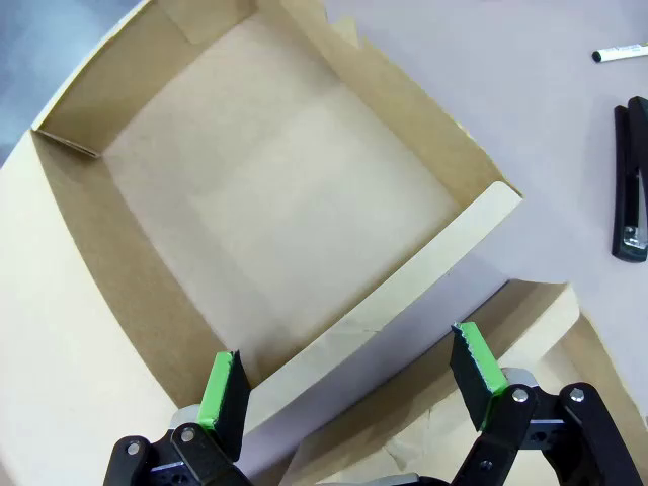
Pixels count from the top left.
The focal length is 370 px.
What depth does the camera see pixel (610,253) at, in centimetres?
About 22 centimeters
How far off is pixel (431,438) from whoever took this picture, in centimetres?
About 14 centimeters
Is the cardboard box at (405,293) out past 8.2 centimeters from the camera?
Yes
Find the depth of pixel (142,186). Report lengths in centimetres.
About 26 centimeters
